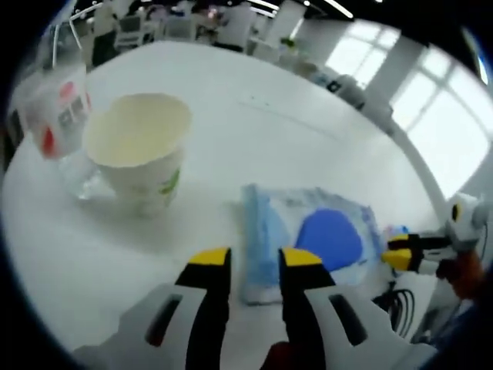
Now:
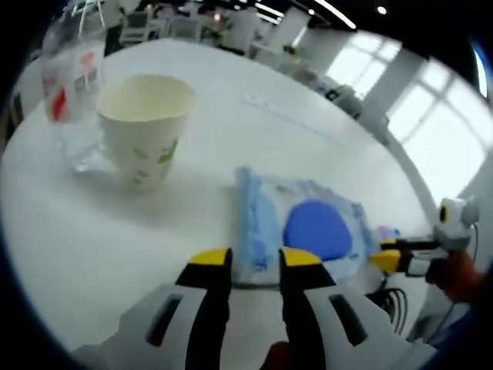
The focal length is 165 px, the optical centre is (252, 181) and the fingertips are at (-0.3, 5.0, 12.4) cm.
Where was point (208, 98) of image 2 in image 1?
[206, 104]
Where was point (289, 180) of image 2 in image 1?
[296, 191]
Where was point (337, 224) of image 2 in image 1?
[347, 231]
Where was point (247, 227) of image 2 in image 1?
[257, 246]
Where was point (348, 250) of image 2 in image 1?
[358, 257]
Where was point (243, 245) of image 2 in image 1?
[253, 265]
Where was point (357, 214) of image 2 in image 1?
[366, 218]
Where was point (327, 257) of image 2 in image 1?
[337, 266]
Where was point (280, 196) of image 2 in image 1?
[289, 210]
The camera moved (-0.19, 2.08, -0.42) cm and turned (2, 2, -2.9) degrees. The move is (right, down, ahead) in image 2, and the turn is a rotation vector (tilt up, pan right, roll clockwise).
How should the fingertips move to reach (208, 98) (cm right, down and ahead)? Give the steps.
Match in image 1: (206, 104)
Lens distortion: too large to triangulate
Depth ≈ 25.0 cm
Right of the camera ≈ -7.7 cm
Down from the camera ≈ -14.3 cm
From the fingertips = (right, down, depth) − fingertips = (-7.7, -14.3, 25.0) − (-0.3, 5.0, 12.4) = (-7.4, -19.3, 12.6) cm
Would closing now pinch that exact spot? no
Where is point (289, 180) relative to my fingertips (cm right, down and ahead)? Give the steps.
Match in image 1: (296, 191)
Lens distortion: small
With the camera's turn undone = (296, 191) rotated by (-2, -2, 2.9) degrees = (289, 199)
Shift in y = 199 − 180 = 19 px
Pixels from centre = 199 − 181 = 18 px
Depth = (focal length × move down − pixels from centre × move ahead) ÷ shift = (165 × 2.08 − 18 × (-0.42)) ÷ 19 = (343.2 − (-7.56)) ÷ 19 = 350.76 ÷ 19 = 18.5 cm
Right of the camera = (x − centre x) × depth ÷ focal length = (289 − 252) × 18.5 ÷ 165 = 4.1 cm
Down from the camera = (y − centre y) × depth ÷ focal length = (180 − 181) × 18.5 ÷ 165 = -0.1 cm
From the fingertips = (right, down, depth) − fingertips = (4.1, -0.1, 18.5) − (-0.3, 5.0, 12.4) = (4.4, -5.1, 6.1) cm
Would closing now pinch that exact spot? no
